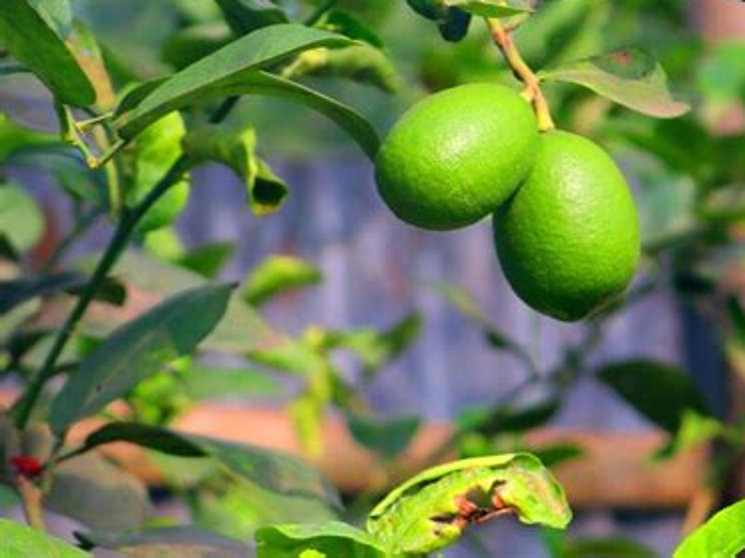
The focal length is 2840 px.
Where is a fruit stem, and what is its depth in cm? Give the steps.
Position in the image: (521, 73)
Endpoints: (490, 17), (551, 127)
Span in the image = √((551 - 490)² + (127 - 17)²) = 126 px
Actual span ≈ 3.6 cm
Depth = focal length · actual span / span in the image = 2840 · 3.6 / 126 = 81.1 cm
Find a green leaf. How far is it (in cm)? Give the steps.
Position in the image: (219, 73)
Endpoints: (117, 119), (332, 33)
Span in the image = √((332 - 117)² + (119 - 33)²) = 232 px
Actual span ≈ 6.1 cm
Depth = focal length · actual span / span in the image = 2840 · 6.1 / 232 = 74.7 cm
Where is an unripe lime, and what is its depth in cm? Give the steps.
Position in the image: (569, 229)
Endpoints: (563, 320), (577, 135)
Span in the image = √((577 - 563)² + (320 - 135)²) = 186 px
Actual span ≈ 5.0 cm
Depth = focal length · actual span / span in the image = 2840 · 5.0 / 186 = 76.3 cm
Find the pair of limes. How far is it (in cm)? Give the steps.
Position in the image: (519, 193)
Endpoints: (402, 117), (633, 273)
Span in the image = √((633 - 402)² + (273 - 117)²) = 279 px
Actual span ≈ 7.5 cm
Depth = focal length · actual span / span in the image = 2840 · 7.5 / 279 = 76.3 cm
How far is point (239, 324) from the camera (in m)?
1.101
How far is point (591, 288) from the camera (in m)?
0.769
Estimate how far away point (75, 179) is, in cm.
98.8
